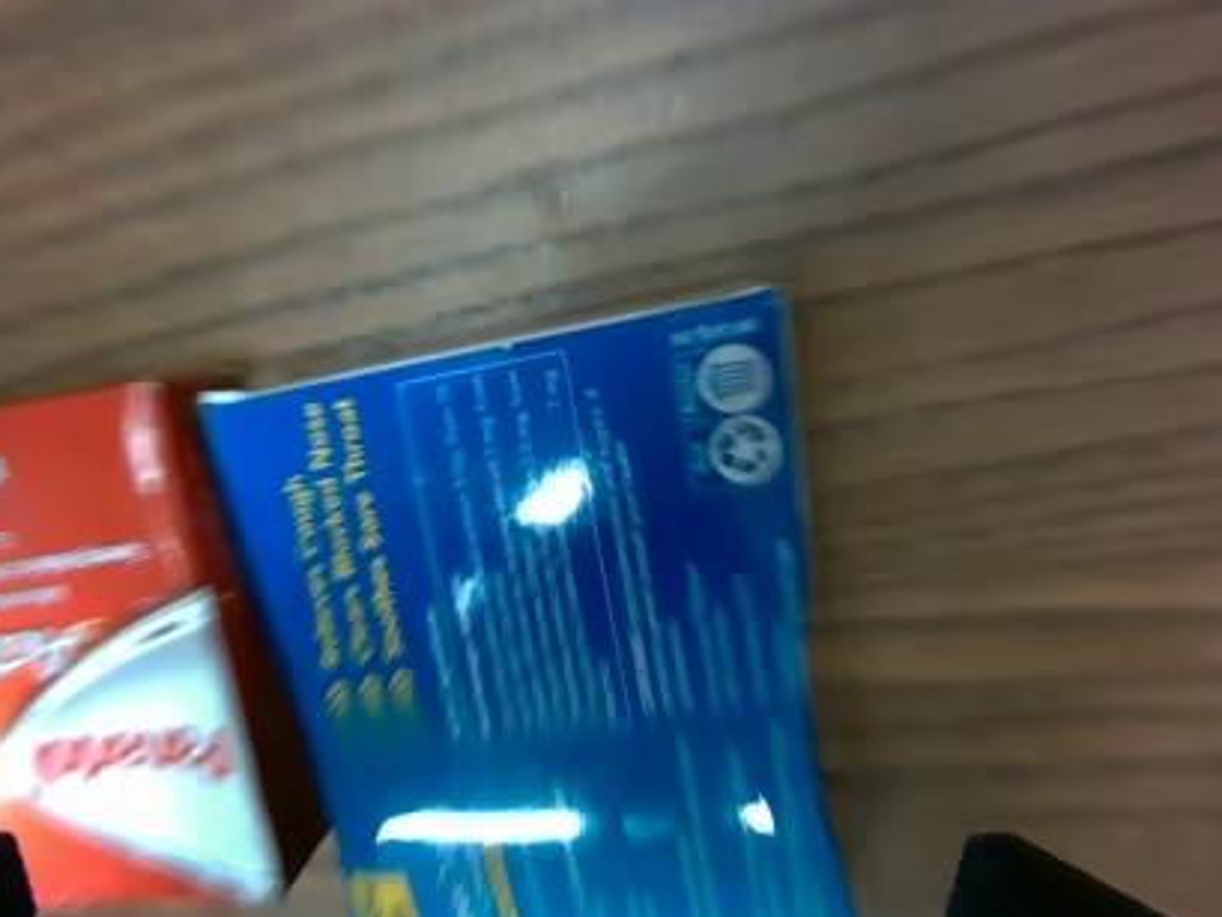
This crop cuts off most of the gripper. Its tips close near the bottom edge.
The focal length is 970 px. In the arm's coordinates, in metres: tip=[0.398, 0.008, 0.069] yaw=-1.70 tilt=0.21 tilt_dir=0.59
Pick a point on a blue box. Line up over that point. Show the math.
Blue box: pixel (515, 503)
Going straight down, the gripper lands at: (522, 683)
Error right in the image ~ -0.001 m
Error up in the image ~ 0.027 m
Image right, in the arm's axes = (cos(yaw), sin(yaw)) = (cos(-1.70), sin(-1.70)) = (-0.129, -0.992)
Image up, in the arm's axes = (-sin(yaw), cos(yaw)) = (0.992, -0.129)
Move = error right * image right + error up * image up = -0.001 * (-0.129, -0.992) + 0.027 * (0.992, -0.129) = (0.027, -0.002) m
Target = tip + move = (0.398, 0.008) + (0.027, -0.002) = (0.425, 0.006) m
Distance to move = sqrt(0.027**2 + (-0.002)**2) = 0.027 m
Lined up already (within 0.02 m)? 0.027 >= 0.02, so no
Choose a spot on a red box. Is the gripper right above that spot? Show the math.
Red box: pixel (70, 700)
Going straight down, the gripper lands at: (522, 683)
Error right in the image ~ -0.075 m
Error up in the image ~ -0.009 m
Image right, in the arm's axes = (cos(yaw), sin(yaw)) = (cos(-1.70), sin(-1.70)) = (-0.129, -0.992)
Image up, in the arm's axes = (-sin(yaw), cos(yaw)) = (0.992, -0.129)
Move = error right * image right + error up * image up = -0.075 * (-0.129, -0.992) + (-0.009) * (0.992, -0.129) = (0.001, 0.076) m
Target = tip + move = (0.398, 0.008) + (0.001, 0.076) = (0.399, 0.084) m
Distance to move = sqrt(0.001**2 + 0.076**2) = 0.076 m
Lined up (within 0.02 m)? 0.076 >= 0.02, so no
